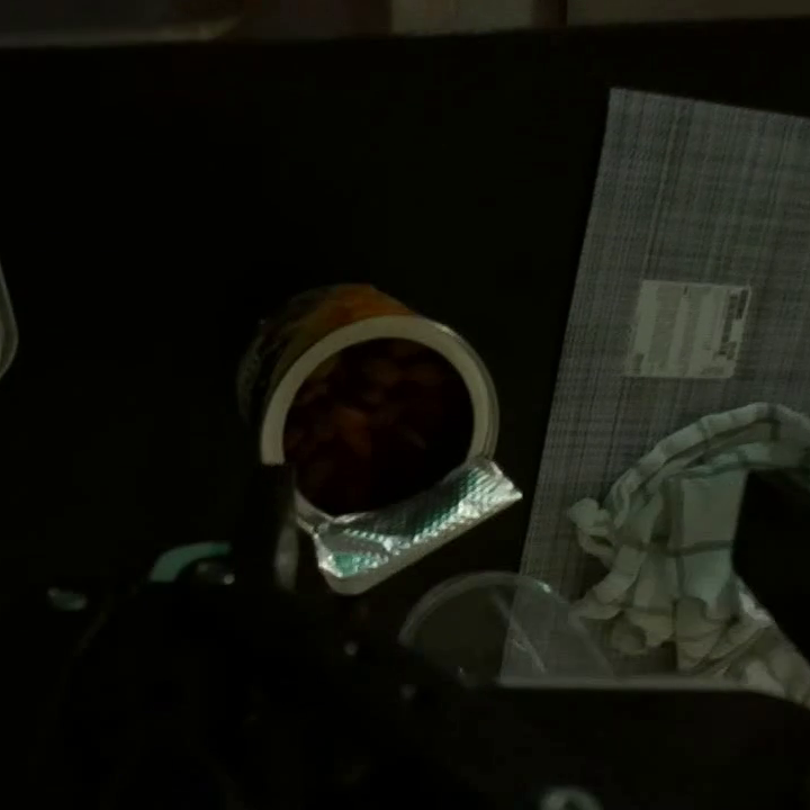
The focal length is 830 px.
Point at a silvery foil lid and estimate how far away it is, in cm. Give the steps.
Pixel: (414, 522)
Opposite edges: (317, 558), (520, 492)
Size in the image = √((520 − 317)² + (558 − 492)²) = 213 px
True size ≈ 7.6 cm
Distance = focal length × true size ÷ size in the image = 830 × 7.6 ÷ 213 = 29.6 cm
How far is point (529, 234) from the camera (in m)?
0.341
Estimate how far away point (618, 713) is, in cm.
9.1
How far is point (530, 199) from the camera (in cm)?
33.6
